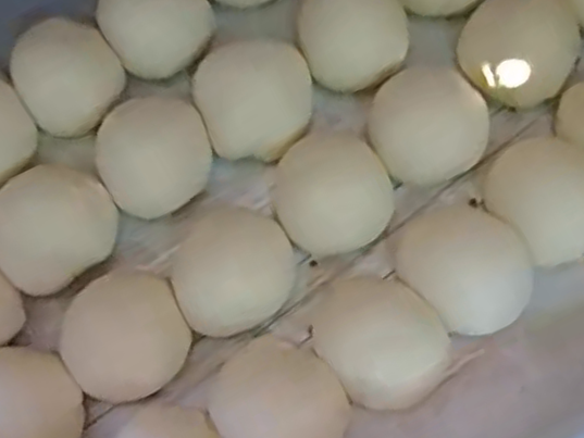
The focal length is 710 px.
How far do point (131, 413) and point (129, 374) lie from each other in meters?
0.03

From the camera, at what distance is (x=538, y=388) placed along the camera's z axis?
530mm

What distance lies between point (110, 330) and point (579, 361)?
0.35 m

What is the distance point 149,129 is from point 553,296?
0.33m

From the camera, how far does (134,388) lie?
51.2cm

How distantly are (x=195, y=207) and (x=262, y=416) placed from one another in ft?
0.55

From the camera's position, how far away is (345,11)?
22.12 inches

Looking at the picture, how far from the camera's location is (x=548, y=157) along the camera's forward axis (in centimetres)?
54.7

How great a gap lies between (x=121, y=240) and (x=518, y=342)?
313 mm

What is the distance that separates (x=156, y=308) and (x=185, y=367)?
0.05 metres

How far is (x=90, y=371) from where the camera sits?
0.51 meters

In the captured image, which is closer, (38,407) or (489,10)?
(38,407)

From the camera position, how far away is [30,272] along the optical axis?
0.54 m

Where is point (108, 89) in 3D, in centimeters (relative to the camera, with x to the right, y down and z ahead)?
(-14.6, -10.3, 56.4)

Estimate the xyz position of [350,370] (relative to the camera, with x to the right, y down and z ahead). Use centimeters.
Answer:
(4.0, 10.3, 48.5)

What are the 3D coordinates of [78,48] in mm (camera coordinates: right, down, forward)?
(-165, -132, 548)

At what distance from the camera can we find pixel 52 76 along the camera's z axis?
54.9 centimetres

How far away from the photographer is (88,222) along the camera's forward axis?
1.767 ft

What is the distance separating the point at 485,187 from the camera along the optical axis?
55.2 cm
